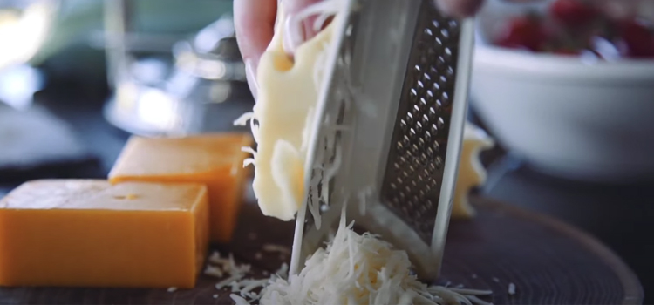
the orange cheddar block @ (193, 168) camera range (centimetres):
56
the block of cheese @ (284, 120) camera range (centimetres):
45
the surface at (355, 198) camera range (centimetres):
50
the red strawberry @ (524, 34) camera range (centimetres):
66
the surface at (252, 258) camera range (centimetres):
54
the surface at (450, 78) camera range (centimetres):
47
